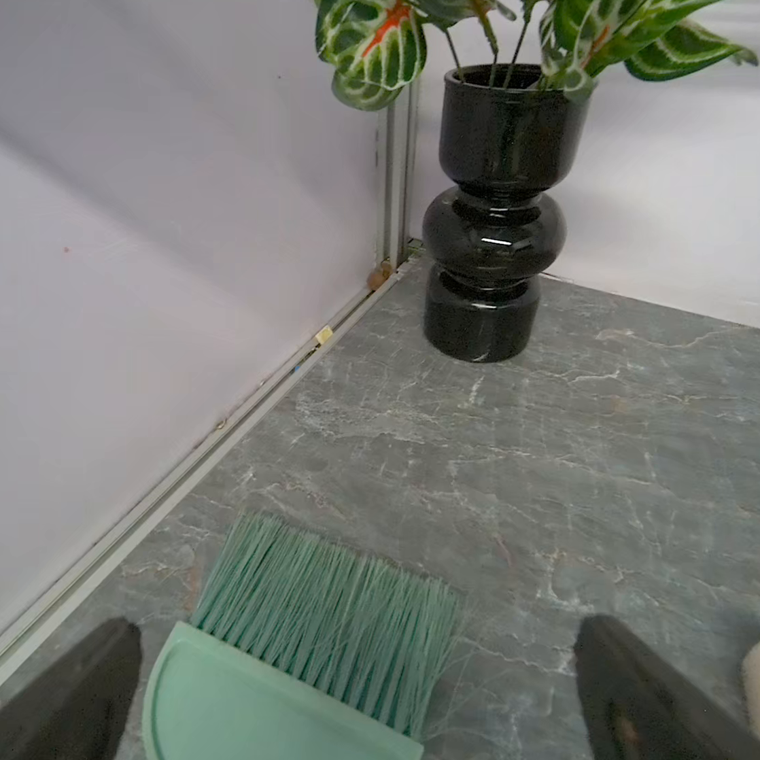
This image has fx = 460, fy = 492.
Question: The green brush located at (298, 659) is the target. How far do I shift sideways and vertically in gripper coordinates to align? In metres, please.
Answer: left 0.022, down 0.115

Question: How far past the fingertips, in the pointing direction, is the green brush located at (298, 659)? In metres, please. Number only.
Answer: 0.072

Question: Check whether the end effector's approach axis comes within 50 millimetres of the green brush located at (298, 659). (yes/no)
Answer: No.

